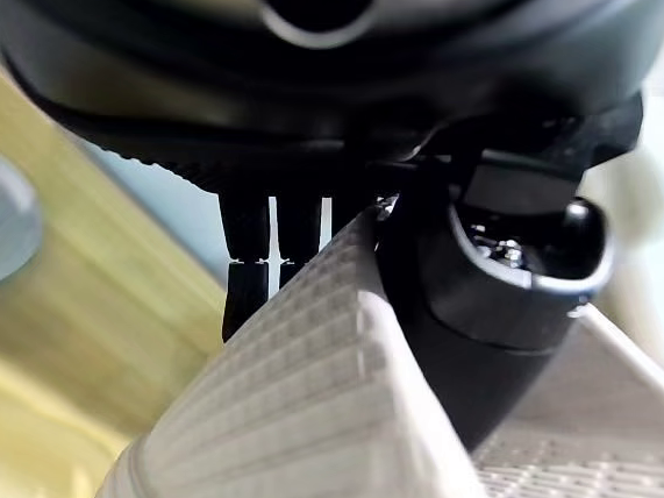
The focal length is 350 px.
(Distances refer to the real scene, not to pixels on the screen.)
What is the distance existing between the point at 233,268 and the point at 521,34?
11.1cm

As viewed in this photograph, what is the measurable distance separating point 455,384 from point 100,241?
34.4 centimetres

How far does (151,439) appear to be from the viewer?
8.5 cm

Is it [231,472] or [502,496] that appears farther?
[502,496]

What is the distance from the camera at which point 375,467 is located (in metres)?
0.047

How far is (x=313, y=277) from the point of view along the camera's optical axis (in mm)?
70

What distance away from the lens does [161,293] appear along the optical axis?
347 millimetres

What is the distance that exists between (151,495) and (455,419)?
0.068 metres

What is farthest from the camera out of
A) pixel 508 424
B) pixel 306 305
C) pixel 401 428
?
pixel 508 424

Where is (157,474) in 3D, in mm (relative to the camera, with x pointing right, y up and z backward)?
(-39, -51, -78)

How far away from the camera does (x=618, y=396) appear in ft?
0.285

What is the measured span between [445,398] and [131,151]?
0.252ft

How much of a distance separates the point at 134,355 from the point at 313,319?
0.287 metres

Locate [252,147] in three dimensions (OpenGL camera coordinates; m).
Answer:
(-0.014, 0.018, -0.062)

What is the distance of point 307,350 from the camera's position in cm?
6.1

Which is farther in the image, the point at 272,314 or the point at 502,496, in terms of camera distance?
the point at 502,496

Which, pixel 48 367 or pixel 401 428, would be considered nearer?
pixel 401 428

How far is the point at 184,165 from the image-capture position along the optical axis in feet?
0.229

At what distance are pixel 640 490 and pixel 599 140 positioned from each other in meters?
0.106

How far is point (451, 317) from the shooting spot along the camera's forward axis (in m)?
0.061

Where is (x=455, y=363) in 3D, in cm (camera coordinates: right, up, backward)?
(2.3, -2.2, -6.5)

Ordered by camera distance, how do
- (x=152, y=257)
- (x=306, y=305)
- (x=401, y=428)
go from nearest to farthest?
1. (x=401, y=428)
2. (x=306, y=305)
3. (x=152, y=257)

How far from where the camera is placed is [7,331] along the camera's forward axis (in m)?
0.218
